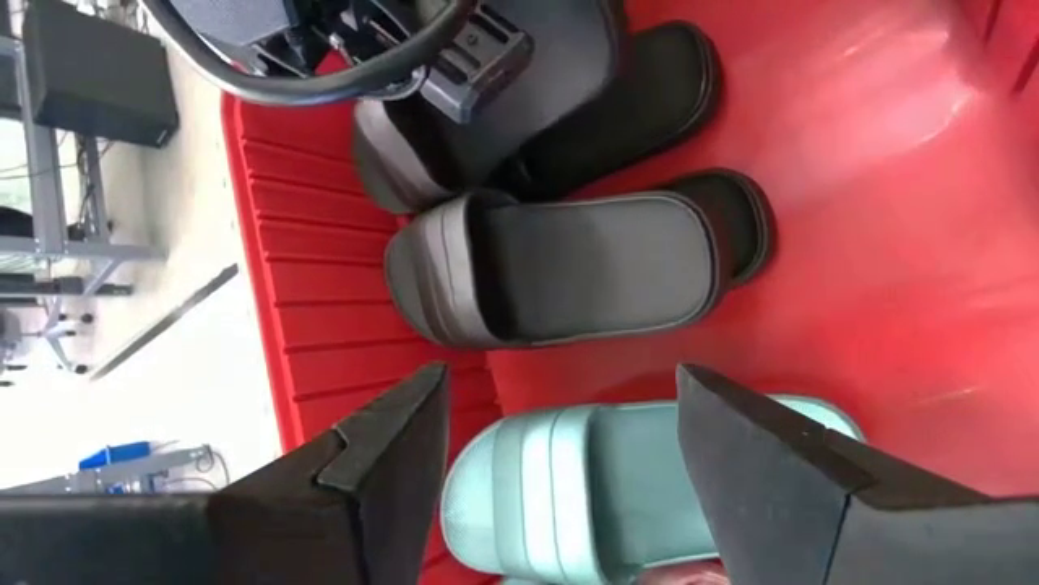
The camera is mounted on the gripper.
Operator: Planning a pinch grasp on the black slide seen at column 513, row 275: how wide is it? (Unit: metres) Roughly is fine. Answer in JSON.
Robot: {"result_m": 0.08}
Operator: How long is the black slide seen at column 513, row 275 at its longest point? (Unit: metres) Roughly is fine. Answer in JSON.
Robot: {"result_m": 0.27}
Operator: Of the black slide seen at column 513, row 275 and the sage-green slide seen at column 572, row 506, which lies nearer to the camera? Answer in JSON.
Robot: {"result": "sage-green slide"}
